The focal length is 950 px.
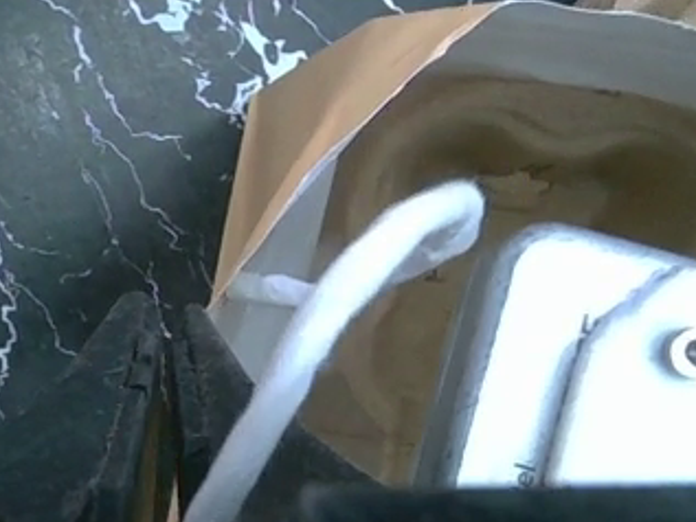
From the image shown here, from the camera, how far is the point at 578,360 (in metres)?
0.107

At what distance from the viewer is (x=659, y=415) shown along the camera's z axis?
0.107 meters

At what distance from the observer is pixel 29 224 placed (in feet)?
1.258

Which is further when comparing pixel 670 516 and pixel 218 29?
pixel 218 29

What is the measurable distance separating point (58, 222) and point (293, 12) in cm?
13.7

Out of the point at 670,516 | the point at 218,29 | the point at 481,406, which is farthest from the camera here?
the point at 218,29

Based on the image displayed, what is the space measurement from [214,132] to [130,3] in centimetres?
6.6

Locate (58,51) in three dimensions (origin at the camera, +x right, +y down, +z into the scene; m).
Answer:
(-0.121, -0.088, 0.380)

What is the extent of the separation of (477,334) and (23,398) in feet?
1.055

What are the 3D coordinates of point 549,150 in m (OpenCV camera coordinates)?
(0.053, -0.030, 0.266)

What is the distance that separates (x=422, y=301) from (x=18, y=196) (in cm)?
19.2

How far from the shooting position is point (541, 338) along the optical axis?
10.8 centimetres

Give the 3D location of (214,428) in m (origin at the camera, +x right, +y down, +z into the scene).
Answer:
(-0.013, 0.016, 0.092)

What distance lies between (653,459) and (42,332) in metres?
0.325

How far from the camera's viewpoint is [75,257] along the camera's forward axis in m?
0.391

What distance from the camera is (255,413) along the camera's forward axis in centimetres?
9.6

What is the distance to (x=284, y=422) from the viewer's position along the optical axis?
3.73 inches

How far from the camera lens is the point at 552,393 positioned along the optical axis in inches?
4.26

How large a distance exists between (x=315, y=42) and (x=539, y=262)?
32.6cm

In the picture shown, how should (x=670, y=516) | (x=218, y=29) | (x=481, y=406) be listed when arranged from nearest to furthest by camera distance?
1. (x=670, y=516)
2. (x=481, y=406)
3. (x=218, y=29)

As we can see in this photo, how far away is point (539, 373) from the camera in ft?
0.354
